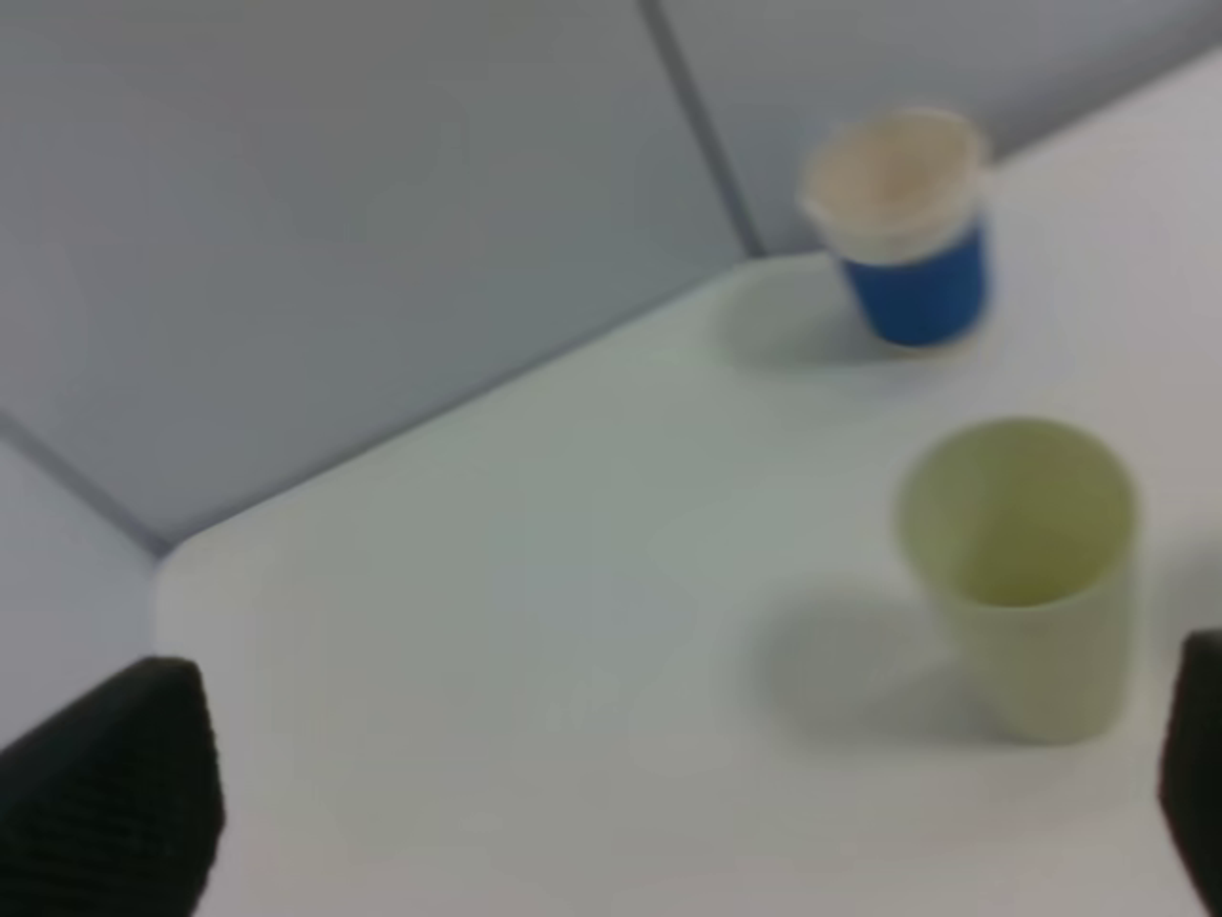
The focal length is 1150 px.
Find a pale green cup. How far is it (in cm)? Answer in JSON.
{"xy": [1020, 572], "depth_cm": 37.8}
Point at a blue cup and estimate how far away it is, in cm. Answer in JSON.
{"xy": [909, 230], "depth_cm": 47.0}
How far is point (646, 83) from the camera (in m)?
0.549
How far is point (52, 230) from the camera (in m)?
0.530
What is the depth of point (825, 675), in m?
0.441
